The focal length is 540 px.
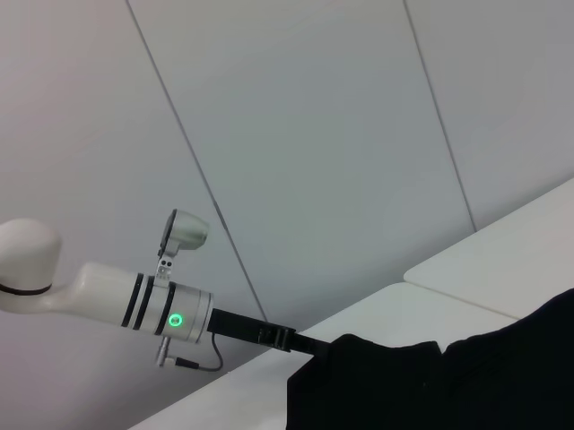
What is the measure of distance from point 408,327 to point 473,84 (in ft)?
1.445

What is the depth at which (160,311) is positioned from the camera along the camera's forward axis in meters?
0.526

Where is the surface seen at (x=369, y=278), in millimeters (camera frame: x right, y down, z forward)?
(130, 105, 923)

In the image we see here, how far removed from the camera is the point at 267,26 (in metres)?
0.802

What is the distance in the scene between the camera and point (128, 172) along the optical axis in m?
0.788

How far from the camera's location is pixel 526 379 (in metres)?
0.526

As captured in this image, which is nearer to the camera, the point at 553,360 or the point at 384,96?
the point at 553,360

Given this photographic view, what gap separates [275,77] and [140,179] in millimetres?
252

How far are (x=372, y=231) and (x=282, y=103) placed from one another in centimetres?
26.1

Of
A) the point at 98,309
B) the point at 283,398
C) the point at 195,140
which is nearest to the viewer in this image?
the point at 98,309

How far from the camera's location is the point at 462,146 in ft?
3.041

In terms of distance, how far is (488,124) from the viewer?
933 millimetres

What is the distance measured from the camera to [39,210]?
2.494 ft

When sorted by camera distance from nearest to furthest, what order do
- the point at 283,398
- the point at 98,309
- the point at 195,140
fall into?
the point at 98,309 < the point at 283,398 < the point at 195,140

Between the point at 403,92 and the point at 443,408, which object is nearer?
the point at 443,408

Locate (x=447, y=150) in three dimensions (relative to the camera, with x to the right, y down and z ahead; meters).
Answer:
(0.261, -0.111, 0.921)

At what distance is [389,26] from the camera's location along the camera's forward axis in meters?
0.851

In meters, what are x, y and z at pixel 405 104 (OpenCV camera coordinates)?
(0.184, -0.182, 0.884)

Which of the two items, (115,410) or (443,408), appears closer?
(443,408)

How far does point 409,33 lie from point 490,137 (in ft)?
0.756

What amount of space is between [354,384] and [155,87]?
1.602 ft

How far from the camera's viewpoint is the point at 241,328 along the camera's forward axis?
0.572 meters

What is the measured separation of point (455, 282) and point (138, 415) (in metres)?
0.515
